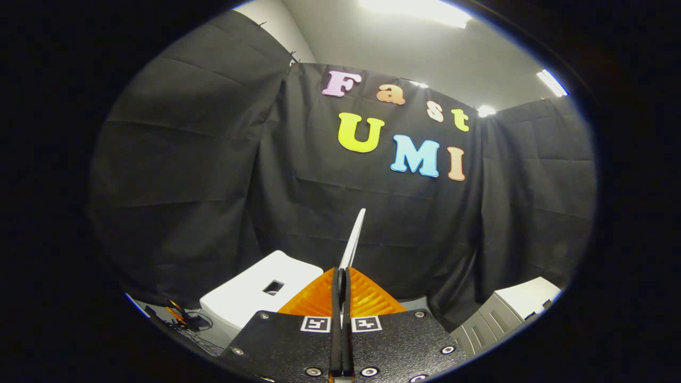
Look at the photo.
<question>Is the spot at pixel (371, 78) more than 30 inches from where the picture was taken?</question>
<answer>yes</answer>
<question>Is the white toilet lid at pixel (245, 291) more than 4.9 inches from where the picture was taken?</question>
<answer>yes</answer>
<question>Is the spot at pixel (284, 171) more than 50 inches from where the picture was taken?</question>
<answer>no</answer>
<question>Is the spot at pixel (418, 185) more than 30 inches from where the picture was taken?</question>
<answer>yes</answer>
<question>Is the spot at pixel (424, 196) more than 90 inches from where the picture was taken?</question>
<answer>no</answer>
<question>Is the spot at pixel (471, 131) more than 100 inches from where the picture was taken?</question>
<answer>no</answer>
